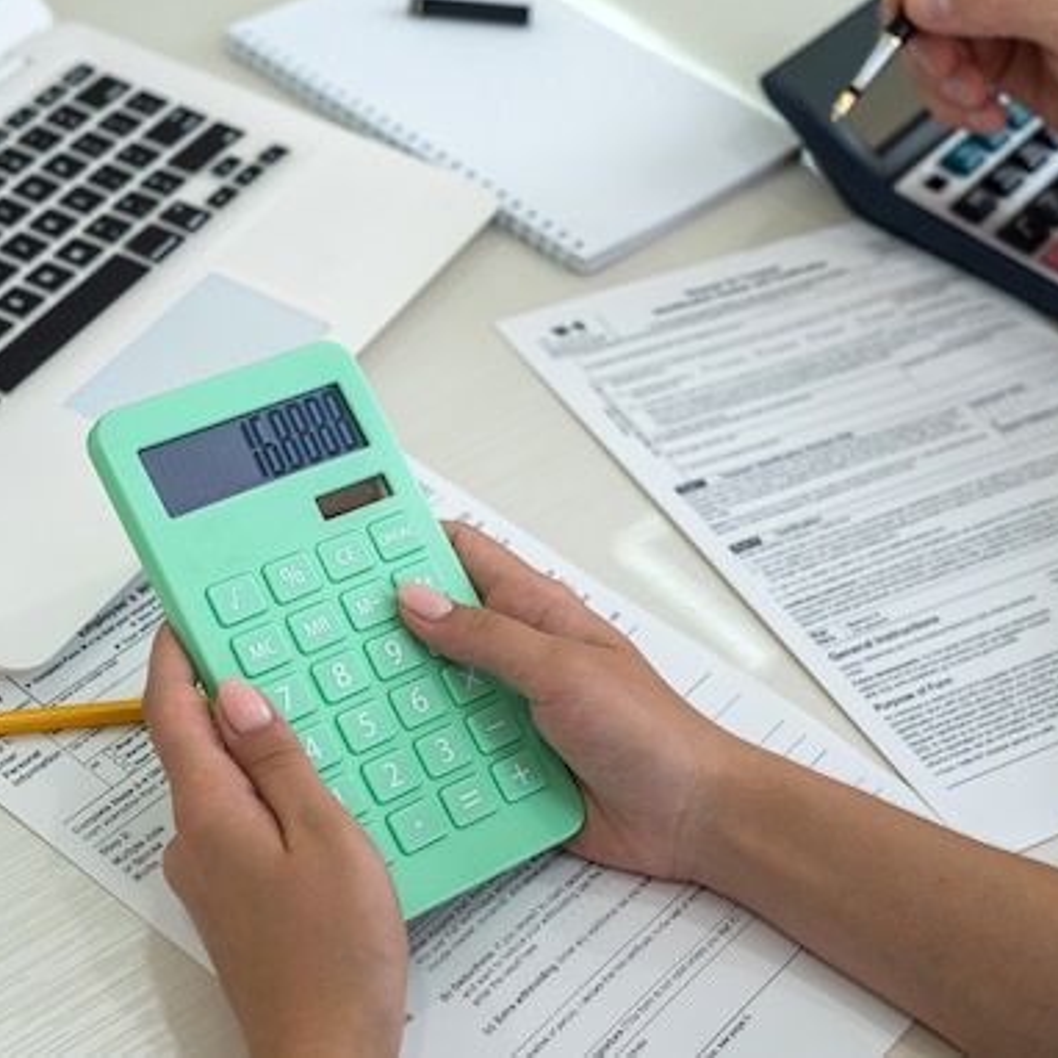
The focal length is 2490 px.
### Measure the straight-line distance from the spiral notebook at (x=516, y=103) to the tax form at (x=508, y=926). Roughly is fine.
0.40 metres.

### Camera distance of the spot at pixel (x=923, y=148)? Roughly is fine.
0.98 metres.

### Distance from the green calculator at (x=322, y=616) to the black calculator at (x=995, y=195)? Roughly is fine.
0.36 metres.

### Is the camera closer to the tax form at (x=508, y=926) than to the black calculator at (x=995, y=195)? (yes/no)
Yes.

